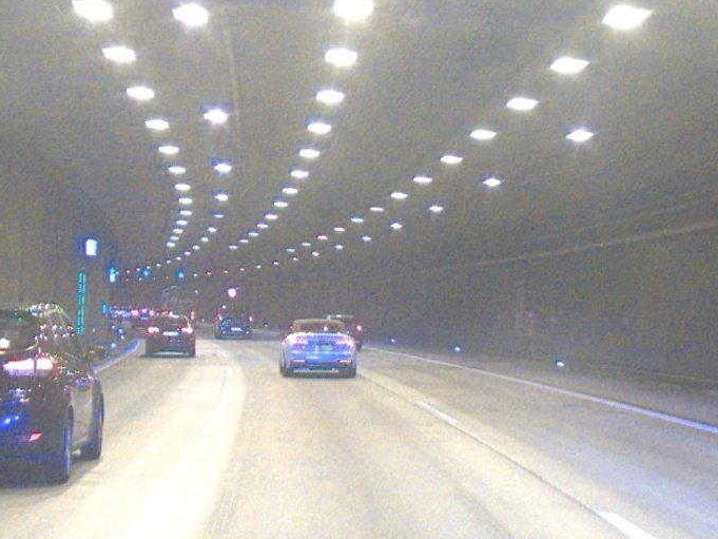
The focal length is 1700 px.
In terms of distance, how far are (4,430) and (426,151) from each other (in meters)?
25.1

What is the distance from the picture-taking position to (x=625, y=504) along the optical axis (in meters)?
14.1

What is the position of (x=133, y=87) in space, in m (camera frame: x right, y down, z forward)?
(-3.75, -2.88, 28.30)

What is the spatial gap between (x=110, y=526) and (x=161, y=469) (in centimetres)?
434

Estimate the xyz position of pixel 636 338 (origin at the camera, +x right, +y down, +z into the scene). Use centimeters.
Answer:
(755, 178, 4631)

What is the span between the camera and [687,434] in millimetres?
22825

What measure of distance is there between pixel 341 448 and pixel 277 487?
4.45m

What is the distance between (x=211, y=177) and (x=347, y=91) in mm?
21280

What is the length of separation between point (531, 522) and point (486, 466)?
4.53m

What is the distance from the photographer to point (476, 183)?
151 ft

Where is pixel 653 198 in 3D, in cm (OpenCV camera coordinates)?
(778, -178, 4515)

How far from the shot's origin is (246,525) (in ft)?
40.8

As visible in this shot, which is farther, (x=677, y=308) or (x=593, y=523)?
(x=677, y=308)

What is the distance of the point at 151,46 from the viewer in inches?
967

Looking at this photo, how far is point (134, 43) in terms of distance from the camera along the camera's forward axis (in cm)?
2415

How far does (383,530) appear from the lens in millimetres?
12320

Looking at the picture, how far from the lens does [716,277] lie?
38.8m

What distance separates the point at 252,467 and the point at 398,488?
2.55 m

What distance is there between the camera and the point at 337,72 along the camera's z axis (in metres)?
26.5
